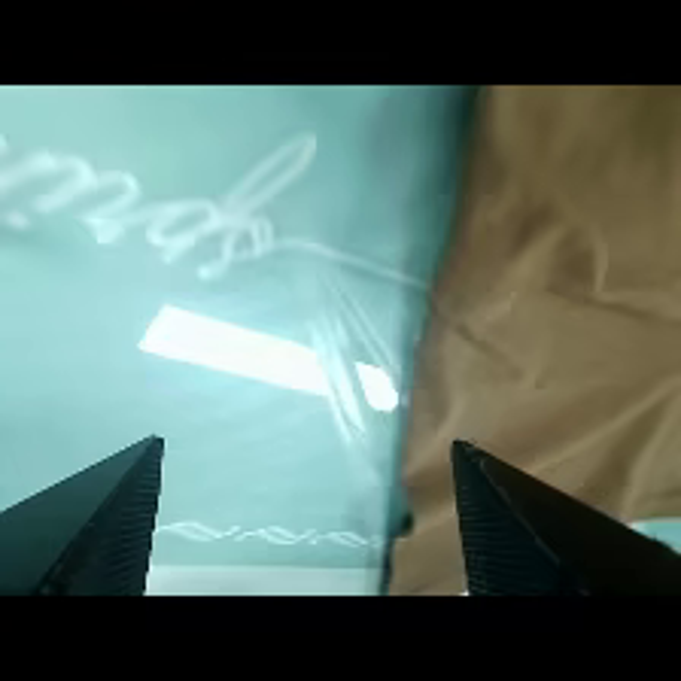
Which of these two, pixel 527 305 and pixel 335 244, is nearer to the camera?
pixel 335 244

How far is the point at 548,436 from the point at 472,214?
13.8 centimetres

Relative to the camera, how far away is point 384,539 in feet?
1.04

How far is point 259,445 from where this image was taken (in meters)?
0.24

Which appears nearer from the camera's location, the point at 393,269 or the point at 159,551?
the point at 393,269

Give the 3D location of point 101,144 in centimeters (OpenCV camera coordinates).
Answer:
(-4.7, -4.6, 16.0)

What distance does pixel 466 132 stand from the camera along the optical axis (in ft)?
0.64

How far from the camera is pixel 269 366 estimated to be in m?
0.22

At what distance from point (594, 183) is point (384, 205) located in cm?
7.3

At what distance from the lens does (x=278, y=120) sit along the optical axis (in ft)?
0.56

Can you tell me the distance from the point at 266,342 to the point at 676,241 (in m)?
0.15

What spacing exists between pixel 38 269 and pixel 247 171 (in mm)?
55

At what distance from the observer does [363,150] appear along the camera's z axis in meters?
0.18

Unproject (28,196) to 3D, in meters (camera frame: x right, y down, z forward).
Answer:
(-0.064, -0.035, 0.161)

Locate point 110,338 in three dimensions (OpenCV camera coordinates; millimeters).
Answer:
(-55, -4, 193)

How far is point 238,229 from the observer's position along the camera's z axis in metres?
0.19

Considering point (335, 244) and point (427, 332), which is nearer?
point (335, 244)

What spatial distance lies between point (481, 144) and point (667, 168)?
0.250ft

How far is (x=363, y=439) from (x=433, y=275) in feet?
0.23

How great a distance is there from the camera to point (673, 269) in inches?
10.66

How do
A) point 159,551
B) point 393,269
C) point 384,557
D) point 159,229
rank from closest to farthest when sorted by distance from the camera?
1. point 159,229
2. point 393,269
3. point 159,551
4. point 384,557

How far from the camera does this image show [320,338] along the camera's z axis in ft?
0.73

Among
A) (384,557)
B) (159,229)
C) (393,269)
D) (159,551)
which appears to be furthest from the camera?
(384,557)
